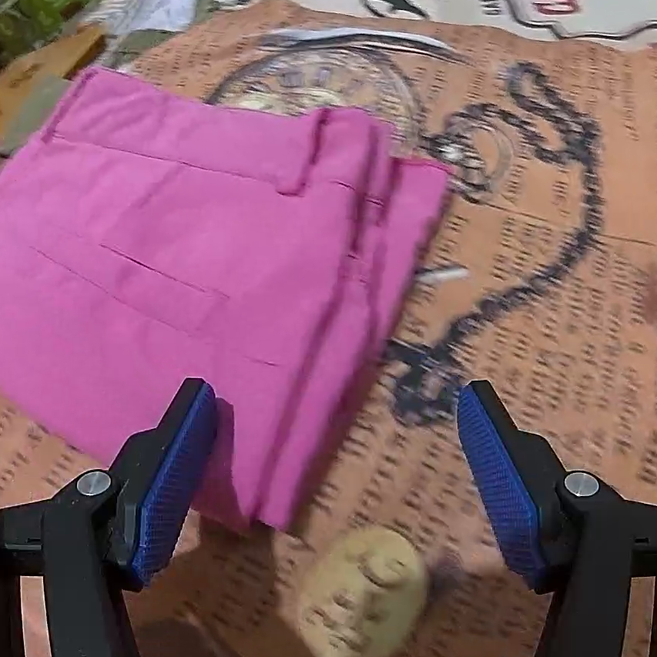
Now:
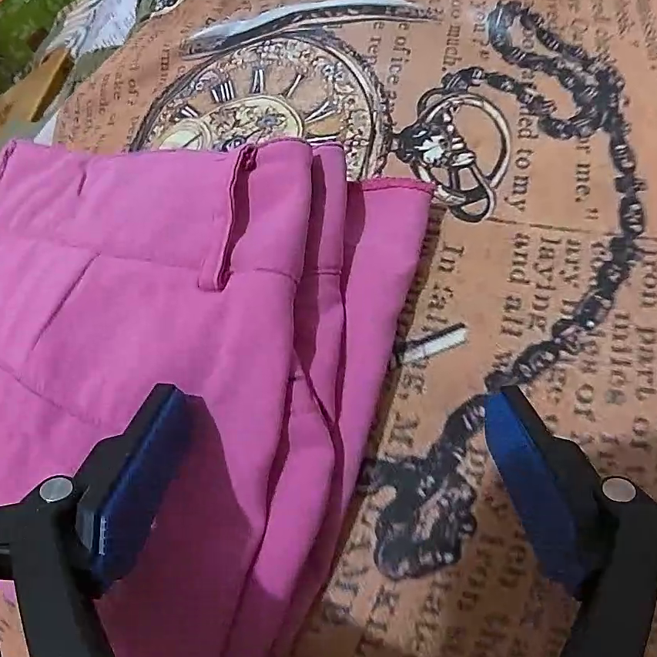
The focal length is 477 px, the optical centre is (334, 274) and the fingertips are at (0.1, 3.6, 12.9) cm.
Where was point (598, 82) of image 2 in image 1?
[583, 130]
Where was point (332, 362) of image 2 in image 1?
[372, 263]
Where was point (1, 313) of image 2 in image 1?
[80, 199]
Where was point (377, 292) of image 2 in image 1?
[407, 227]
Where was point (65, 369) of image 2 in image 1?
[151, 238]
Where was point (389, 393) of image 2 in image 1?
[407, 298]
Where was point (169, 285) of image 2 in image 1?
[251, 190]
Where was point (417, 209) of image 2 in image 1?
[442, 182]
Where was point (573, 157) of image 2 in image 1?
[555, 176]
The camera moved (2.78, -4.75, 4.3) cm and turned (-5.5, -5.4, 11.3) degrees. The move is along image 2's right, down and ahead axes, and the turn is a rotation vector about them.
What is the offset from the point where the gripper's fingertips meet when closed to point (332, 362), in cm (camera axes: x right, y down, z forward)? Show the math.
Match in image 1: (372, 263)
Lens distortion: small
Corrected for the turn = (372, 263) rotated by (5.5, 5.4, -11.3) degrees = (410, 205)
Parallax in y = 205 - 362 = -157 px
Pixels from centre = 205 - 274 = -69 px
Depth = (focal length * move down - pixels from centre * move ahead) / parallax = (477 * (-4.75) - (-69) * 4.3) / (-157) = (-2265.75 - (-296.7)) / (-157) = -1969.05 / (-157) = 12.5 cm
Right of the camera = (x - centre x) * depth / focal length = (332 - 334) * 12.5 / 477 = -0.1 cm
Down from the camera = (y - centre y) * depth / focal length = (362 - 274) * 12.5 / 477 = 2.3 cm
Offset = (right, down, depth) - fingertips = (-0.1, 2.3, 12.5) - (0.1, 3.6, 12.9) = (-0.2, -1.3, -0.4) cm
Between the fingers? maybe
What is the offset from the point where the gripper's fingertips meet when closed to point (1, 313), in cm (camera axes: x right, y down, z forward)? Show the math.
Match in image 1: (80, 199)
Lens distortion: too large to triangulate
Depth by eye ≈ 14.7 cm
Right of the camera ≈ -12.5 cm
Down from the camera ≈ 1.5 cm
Offset = (right, down, depth) - fingertips = (-12.5, 1.5, 14.7) - (0.1, 3.6, 12.9) = (-12.6, -2.1, 1.8) cm
Between the fingers? no
